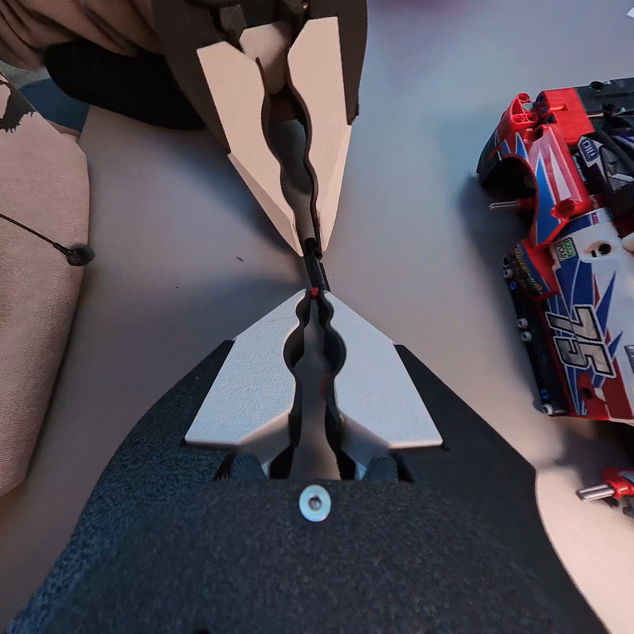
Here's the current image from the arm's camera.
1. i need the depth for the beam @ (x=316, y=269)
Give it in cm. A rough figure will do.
Depth: 16 centimetres.
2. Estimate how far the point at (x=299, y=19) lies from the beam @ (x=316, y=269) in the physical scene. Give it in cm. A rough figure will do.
Best guess: 11 centimetres.
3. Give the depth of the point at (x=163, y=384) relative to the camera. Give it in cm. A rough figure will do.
Around 16 centimetres.
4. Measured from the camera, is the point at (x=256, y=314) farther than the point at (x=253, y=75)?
yes
